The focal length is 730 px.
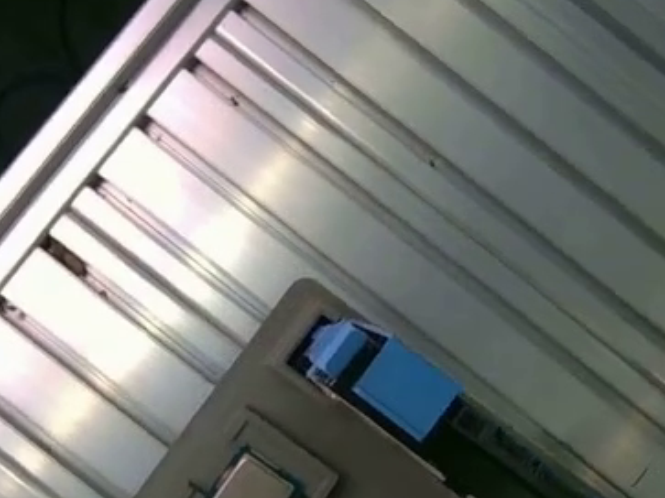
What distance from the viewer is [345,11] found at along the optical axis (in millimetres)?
397

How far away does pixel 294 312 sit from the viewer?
14.39 inches

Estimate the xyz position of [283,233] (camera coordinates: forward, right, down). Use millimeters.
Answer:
(381, -26, -8)

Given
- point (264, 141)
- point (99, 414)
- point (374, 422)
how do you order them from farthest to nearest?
point (264, 141)
point (99, 414)
point (374, 422)

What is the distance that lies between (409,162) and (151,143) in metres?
0.135

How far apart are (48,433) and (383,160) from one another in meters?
0.224

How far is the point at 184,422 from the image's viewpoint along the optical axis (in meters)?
0.362

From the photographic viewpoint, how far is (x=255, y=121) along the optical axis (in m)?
0.388

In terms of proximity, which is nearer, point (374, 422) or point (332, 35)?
point (374, 422)

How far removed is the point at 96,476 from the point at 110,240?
4.78 inches

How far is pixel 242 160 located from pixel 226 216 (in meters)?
0.031

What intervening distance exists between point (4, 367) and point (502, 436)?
259mm

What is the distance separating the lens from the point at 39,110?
119.0 centimetres

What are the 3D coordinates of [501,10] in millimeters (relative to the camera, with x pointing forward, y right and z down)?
(404, 90, -127)

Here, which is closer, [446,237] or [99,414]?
[99,414]

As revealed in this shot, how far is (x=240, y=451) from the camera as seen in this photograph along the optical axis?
34.5 centimetres

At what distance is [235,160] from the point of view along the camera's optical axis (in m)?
0.382

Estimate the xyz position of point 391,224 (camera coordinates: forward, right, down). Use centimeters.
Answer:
(38.8, 3.0, -1.3)

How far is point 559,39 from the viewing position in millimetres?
405

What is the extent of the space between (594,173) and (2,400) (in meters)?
0.332

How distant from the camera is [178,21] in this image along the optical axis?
0.392m

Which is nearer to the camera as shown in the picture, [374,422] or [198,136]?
[374,422]

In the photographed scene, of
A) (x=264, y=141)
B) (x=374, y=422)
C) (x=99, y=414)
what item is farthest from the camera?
(x=264, y=141)
